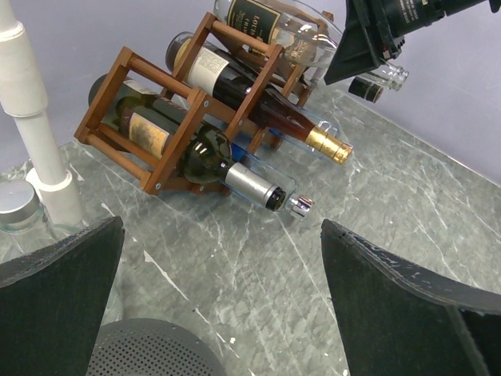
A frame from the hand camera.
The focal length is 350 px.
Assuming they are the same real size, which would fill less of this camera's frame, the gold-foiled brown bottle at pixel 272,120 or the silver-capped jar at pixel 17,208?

the gold-foiled brown bottle

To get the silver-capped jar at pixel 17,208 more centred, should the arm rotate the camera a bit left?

yes

